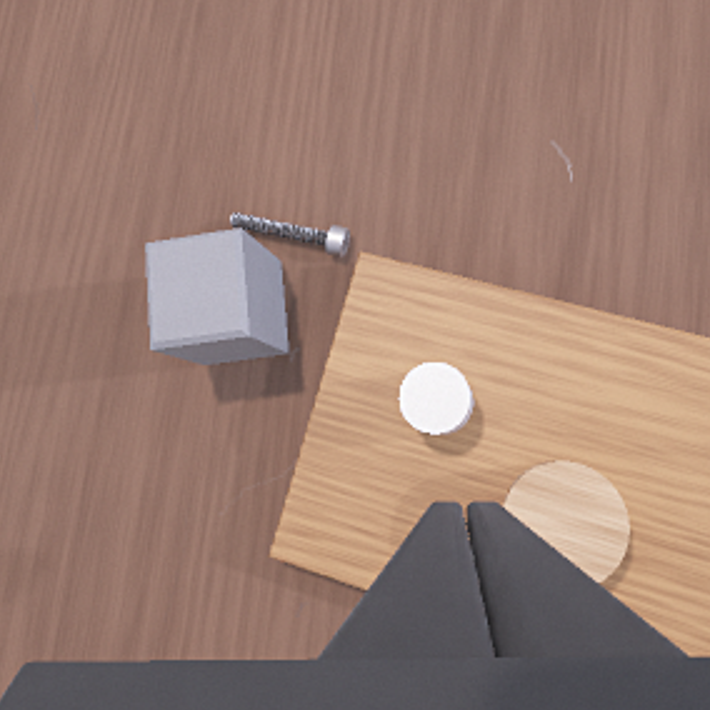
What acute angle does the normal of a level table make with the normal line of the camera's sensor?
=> Approximately 13°
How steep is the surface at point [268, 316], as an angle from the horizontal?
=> Approximately 90°
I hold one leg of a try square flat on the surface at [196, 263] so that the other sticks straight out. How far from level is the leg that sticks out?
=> Approximately 90°
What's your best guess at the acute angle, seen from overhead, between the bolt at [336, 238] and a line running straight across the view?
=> Approximately 14°
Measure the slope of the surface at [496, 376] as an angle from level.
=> Approximately 0°
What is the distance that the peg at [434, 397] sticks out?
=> Approximately 15 millimeters
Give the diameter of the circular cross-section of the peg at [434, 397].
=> Approximately 15 millimeters
